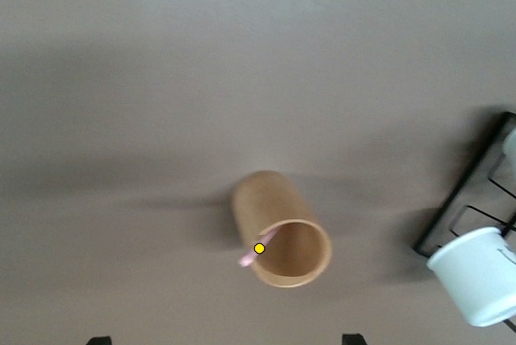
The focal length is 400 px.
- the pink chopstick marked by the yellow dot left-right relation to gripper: Right.
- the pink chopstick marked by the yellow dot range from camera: 369 millimetres.
